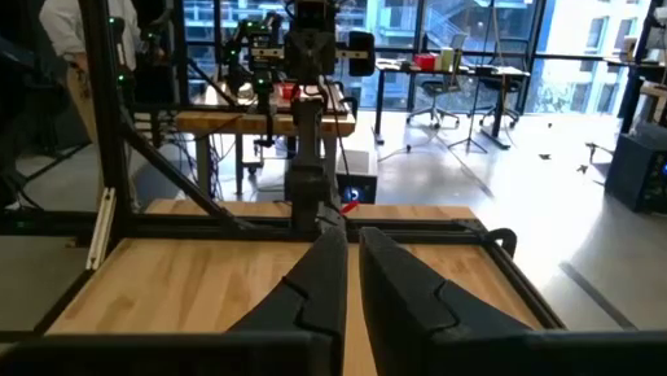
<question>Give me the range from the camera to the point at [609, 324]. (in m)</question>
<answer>1.924 meters</answer>
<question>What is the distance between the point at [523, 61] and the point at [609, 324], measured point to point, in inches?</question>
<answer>133.2 inches</answer>
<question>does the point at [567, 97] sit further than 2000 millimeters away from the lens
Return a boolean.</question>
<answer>True</answer>
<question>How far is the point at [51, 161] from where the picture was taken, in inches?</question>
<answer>133.3 inches</answer>
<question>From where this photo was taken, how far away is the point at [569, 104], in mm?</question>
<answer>4707 millimeters</answer>
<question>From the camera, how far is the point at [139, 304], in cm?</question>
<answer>64.2 centimeters</answer>
